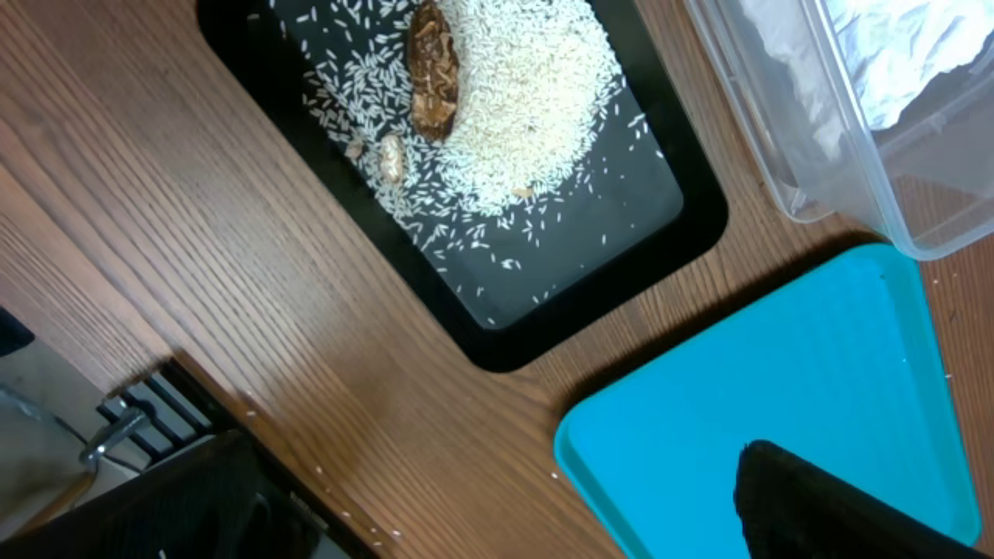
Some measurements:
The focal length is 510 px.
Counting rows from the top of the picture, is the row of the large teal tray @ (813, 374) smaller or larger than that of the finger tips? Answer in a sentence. The row number is smaller for the large teal tray @ (813, 374).
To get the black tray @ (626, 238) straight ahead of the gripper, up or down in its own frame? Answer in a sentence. Move down.
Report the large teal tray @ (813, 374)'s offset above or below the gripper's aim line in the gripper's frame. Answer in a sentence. Shift 177 millimeters down.
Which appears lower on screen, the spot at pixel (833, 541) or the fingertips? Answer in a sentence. In the image, the spot at pixel (833, 541) appears lower than the fingertips.
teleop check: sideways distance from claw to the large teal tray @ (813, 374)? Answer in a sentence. That's 257 millimeters to the right.
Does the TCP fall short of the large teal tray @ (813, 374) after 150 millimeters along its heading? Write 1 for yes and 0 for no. 1
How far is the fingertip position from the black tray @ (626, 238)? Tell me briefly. approx 270 millimeters
